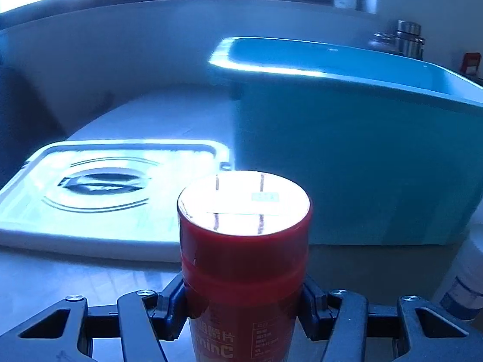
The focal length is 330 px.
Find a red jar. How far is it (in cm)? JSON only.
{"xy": [244, 265], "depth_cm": 9.5}
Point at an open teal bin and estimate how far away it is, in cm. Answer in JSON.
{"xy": [361, 144], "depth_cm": 24.0}
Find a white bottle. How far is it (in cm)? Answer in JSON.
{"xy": [478, 271], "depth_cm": 18.8}
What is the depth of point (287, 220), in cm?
9.9
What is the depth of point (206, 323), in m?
0.110
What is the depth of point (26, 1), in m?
0.785
